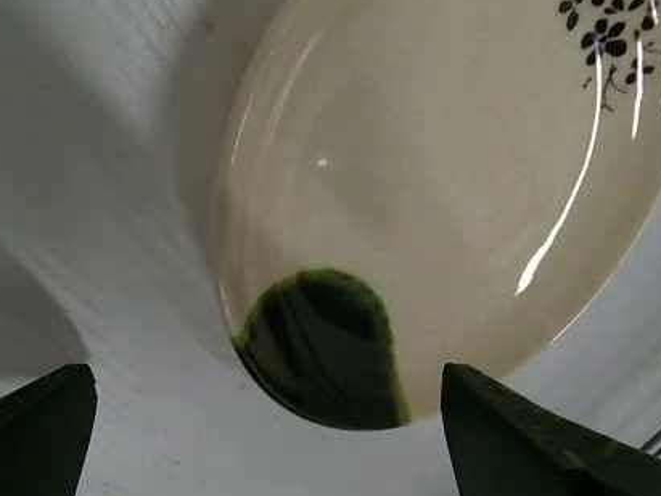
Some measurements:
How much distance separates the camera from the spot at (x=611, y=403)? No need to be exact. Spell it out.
thirty centimetres
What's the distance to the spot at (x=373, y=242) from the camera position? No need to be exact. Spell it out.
seventeen centimetres
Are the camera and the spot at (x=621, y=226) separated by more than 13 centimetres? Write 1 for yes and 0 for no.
1
